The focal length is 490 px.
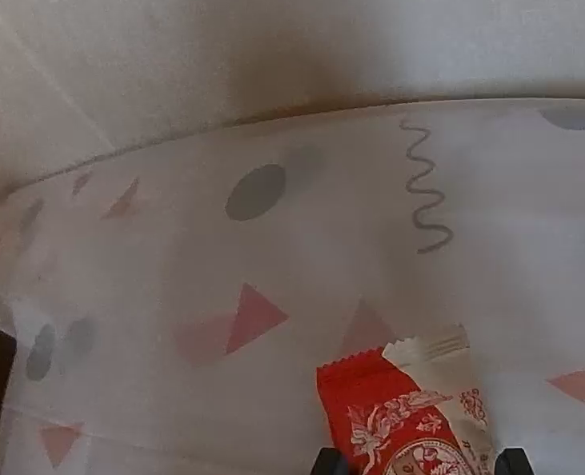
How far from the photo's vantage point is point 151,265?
23.2 centimetres

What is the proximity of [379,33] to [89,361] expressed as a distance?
20.1 centimetres

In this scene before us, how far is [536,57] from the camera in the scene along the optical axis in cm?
18.6

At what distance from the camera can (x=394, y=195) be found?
0.610 ft

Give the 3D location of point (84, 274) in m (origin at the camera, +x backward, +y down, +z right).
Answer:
(-0.260, 0.016, -0.119)

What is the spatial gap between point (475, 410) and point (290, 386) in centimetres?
6.7

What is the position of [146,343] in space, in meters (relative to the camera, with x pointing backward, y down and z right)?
(-0.204, 0.043, -0.065)

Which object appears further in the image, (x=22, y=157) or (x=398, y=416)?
(x=22, y=157)

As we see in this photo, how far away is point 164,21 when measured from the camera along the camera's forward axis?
23.5 cm

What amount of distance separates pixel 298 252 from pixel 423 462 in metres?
0.101

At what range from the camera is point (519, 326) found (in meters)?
0.133

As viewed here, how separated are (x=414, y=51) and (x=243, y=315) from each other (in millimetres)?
137

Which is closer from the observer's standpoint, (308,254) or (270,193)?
(308,254)

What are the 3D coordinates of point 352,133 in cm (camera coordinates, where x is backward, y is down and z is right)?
(-22.0, -4.8, 2.6)

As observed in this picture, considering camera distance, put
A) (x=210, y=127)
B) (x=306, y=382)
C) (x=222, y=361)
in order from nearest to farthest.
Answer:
(x=306, y=382) → (x=222, y=361) → (x=210, y=127)

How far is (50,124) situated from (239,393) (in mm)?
275

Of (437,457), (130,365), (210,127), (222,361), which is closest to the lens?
(437,457)

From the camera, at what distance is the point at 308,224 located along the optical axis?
0.197 metres

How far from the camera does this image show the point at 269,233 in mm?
205

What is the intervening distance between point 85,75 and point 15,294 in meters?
0.146

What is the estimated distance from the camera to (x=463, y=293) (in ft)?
0.488

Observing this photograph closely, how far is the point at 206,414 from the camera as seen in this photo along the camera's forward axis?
169 millimetres

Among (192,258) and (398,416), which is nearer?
(398,416)
